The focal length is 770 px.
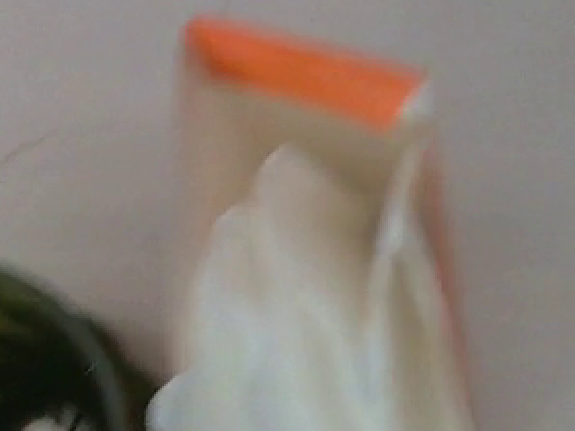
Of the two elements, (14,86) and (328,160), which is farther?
(14,86)

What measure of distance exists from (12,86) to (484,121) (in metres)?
0.18

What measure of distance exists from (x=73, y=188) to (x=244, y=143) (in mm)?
146

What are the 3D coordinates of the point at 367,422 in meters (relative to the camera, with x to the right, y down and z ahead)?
(0.016, 0.043, 0.160)

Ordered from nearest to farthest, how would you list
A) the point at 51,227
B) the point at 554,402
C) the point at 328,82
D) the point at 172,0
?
the point at 328,82
the point at 554,402
the point at 51,227
the point at 172,0

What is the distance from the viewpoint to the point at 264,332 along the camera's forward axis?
0.16m

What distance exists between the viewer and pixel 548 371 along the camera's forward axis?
0.27 metres

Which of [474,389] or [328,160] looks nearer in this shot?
[328,160]

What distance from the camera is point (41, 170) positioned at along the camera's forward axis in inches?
11.43

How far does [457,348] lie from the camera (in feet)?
0.88

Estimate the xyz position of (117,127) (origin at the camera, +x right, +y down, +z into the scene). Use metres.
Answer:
(-0.066, -0.034, 0.293)

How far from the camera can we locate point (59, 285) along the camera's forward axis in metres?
0.28

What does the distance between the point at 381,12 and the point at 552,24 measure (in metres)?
0.06

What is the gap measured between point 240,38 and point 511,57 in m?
0.16

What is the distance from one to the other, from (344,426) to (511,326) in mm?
127

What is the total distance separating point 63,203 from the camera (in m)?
0.29

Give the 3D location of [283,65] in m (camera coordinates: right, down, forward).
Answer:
(-0.001, -0.031, 0.159)

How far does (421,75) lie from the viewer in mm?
294

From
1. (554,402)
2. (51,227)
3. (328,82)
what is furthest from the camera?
(51,227)

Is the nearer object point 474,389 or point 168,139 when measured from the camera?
point 474,389

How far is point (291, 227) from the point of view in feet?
0.52

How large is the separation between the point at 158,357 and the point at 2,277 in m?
0.09

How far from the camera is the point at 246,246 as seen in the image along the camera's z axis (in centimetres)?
16.1
